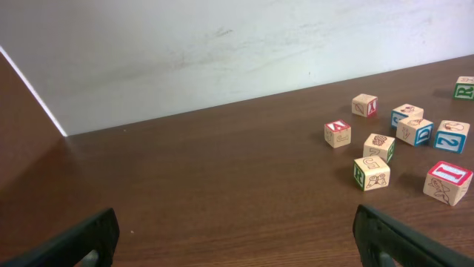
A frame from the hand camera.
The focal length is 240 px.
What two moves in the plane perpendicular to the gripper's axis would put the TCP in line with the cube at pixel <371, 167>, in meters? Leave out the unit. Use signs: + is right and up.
+0.16, -0.09
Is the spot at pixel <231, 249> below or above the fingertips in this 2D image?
below
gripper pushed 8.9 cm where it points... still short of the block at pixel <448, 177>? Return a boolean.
true
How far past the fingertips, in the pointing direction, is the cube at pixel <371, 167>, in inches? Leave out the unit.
7
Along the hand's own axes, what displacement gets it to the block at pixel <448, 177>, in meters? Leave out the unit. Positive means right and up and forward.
+0.23, -0.08, +0.14
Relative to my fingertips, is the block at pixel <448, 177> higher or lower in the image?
higher
